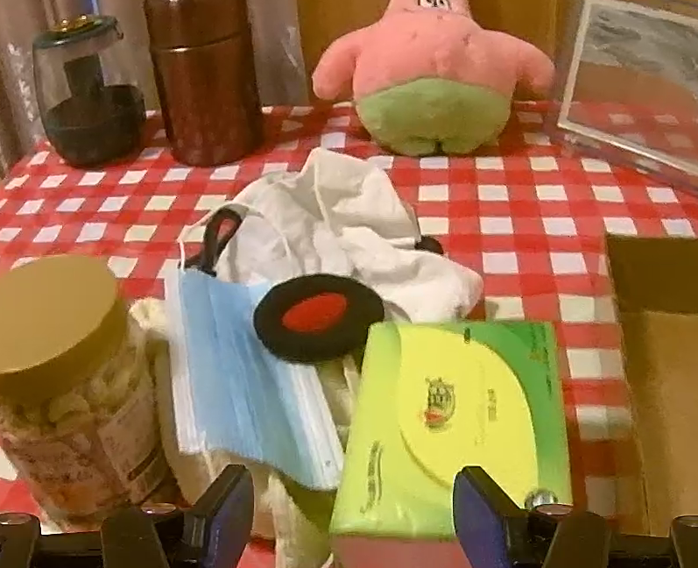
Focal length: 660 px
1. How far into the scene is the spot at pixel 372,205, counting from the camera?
18.2in
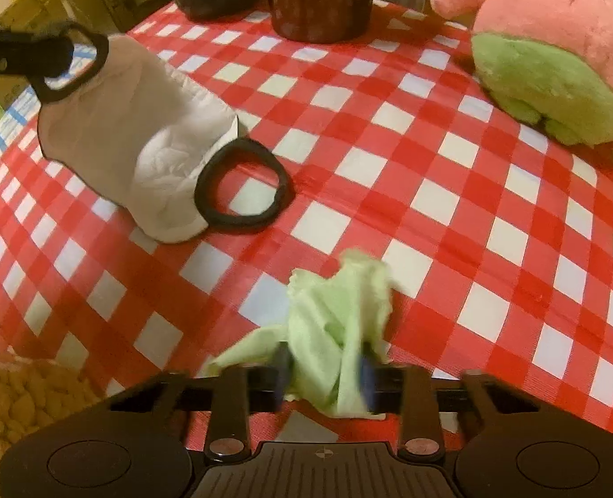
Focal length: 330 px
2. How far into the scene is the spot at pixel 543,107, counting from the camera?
7.8in
